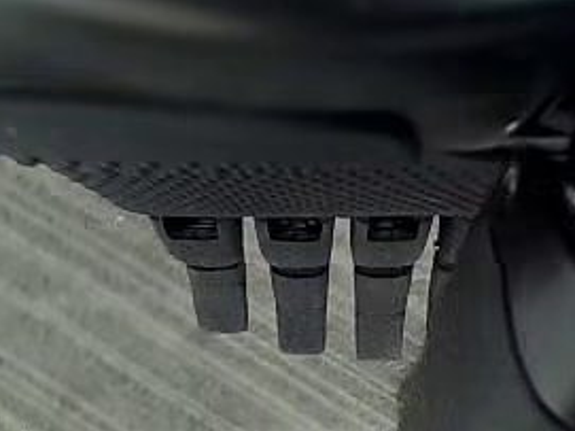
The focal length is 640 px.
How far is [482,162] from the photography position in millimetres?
70

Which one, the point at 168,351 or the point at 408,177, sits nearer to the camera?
the point at 408,177

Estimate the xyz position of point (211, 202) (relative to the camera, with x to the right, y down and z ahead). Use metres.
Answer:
(-0.010, -0.001, 0.090)

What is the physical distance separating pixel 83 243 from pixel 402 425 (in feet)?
1.913

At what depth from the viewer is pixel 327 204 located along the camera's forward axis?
87 mm

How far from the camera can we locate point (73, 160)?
0.259 ft

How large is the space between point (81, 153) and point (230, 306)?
8.7 cm

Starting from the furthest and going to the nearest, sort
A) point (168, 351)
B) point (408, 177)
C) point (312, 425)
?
point (168, 351)
point (312, 425)
point (408, 177)

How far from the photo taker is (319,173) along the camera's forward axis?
77mm

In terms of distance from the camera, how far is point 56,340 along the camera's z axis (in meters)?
0.602

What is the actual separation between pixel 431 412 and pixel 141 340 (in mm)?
547

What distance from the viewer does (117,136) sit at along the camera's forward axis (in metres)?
0.072

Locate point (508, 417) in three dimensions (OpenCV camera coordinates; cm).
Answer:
(2.1, 1.9, 5.7)

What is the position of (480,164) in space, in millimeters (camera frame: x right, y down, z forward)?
(21, -5, 70)

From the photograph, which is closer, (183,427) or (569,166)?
(569,166)

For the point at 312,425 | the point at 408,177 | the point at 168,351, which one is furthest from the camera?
the point at 168,351

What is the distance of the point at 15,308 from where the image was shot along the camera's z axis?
0.616 meters

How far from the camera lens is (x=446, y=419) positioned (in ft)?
0.216

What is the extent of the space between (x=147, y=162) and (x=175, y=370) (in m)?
0.523

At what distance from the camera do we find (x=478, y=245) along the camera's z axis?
0.064 m

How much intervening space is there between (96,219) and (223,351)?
0.176m

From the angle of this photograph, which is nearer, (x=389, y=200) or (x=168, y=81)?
(x=168, y=81)

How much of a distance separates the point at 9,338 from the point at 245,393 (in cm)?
22.5
